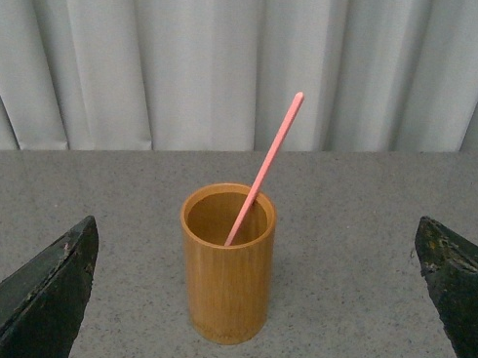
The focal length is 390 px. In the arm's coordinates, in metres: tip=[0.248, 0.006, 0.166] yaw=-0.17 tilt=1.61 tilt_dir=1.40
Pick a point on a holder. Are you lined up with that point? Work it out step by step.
Holder: at (228, 291)
Spot straight below the gripper: below the picture
Gap right in the picture ~ -0.004 m
Gap up in the picture ~ 0.144 m
Picture right, in the arm's axes = (cos(yaw), sin(yaw)) = (cos(-0.17), sin(-0.17)) = (0.986, -0.169)
Picture up, in the arm's axes = (-sin(yaw), cos(yaw)) = (0.169, 0.986)
Move = gap right * picture right + gap up * picture up = -0.004 * (0.986, -0.169) + 0.144 * (0.169, 0.986) = (0.020, 0.143) m
Target = tip + move = (0.248, 0.006) + (0.020, 0.143) = (0.268, 0.149) m
Length of the move = sqrt(0.020**2 + 0.143**2) = 0.144 m
Lined up (within 0.02 m)? 0.144 >= 0.02, so no
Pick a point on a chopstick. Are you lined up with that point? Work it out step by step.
Chopstick: at (270, 154)
Spot straight below the gripper: below the picture
Gap right in the picture ~ 0.034 m
Gap up in the picture ~ 0.212 m
Picture right, in the arm's axes = (cos(yaw), sin(yaw)) = (cos(-0.17), sin(-0.17)) = (0.986, -0.169)
Picture up, in the arm's axes = (-sin(yaw), cos(yaw)) = (0.169, 0.986)
Move = gap right * picture right + gap up * picture up = 0.034 * (0.986, -0.169) + 0.212 * (0.169, 0.986) = (0.069, 0.203) m
Target = tip + move = (0.248, 0.006) + (0.069, 0.203) = (0.317, 0.209) m
Length of the move = sqrt(0.069**2 + 0.203**2) = 0.214 m
Lined up (within 0.02 m)? 0.214 >= 0.02, so no
